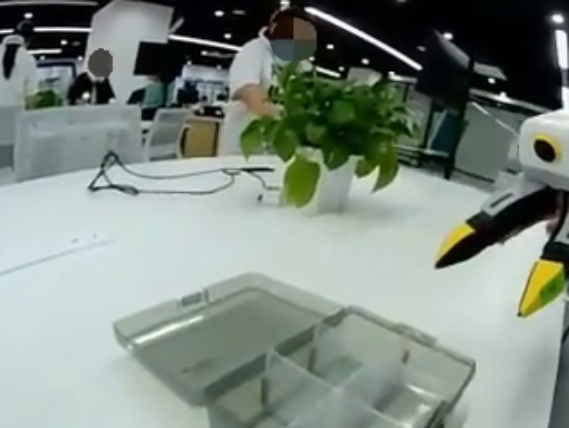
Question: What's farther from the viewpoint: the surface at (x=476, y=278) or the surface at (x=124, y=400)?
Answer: surface at (x=476, y=278)

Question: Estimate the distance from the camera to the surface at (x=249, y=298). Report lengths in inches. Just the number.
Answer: 13.6

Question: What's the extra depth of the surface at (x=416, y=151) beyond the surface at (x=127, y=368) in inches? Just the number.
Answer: 68.6

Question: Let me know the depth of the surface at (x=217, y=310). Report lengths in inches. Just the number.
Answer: 12.6

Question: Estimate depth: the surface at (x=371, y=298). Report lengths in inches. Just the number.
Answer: 16.5

